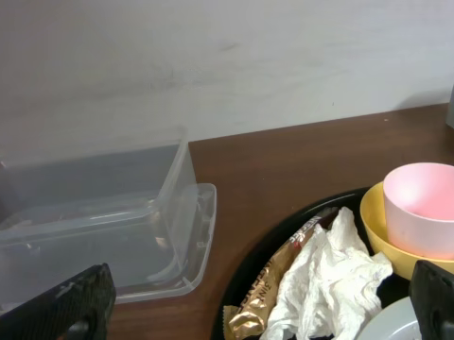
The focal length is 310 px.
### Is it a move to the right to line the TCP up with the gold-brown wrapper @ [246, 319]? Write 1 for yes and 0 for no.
0

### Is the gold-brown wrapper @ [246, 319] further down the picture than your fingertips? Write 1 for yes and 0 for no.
1

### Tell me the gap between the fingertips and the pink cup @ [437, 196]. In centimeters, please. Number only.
22.7

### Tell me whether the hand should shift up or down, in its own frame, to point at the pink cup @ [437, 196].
down

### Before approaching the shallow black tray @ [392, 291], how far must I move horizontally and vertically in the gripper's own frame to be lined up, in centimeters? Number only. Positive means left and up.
(-11.3, -14.3)

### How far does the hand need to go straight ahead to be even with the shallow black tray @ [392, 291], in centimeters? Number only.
12.5

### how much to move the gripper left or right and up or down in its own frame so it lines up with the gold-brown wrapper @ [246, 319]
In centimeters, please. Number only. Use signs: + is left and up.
(1.5, -13.4)

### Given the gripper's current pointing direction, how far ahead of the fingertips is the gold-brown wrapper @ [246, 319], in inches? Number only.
3.5

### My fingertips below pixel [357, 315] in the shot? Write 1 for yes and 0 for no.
0

